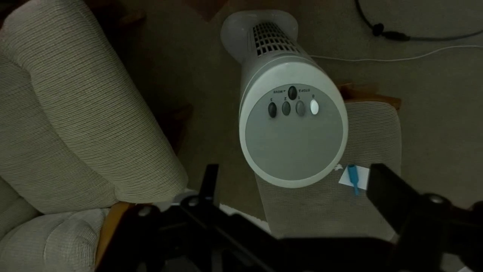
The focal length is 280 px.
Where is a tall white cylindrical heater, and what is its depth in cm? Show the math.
Pixel: (292, 116)
Endpoints: (240, 105), (336, 87)
Span in the image = √((336 − 240)² + (105 − 87)²) = 98 px
Real span ≈ 12.4 cm
Depth = focal length × real span ÷ span in the image = 280 × 12.4 ÷ 98 = 35.4 cm
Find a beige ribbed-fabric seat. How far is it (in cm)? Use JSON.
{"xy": [88, 158], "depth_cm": 70.3}
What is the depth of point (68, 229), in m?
0.720
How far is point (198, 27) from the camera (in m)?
0.979
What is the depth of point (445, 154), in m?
1.231
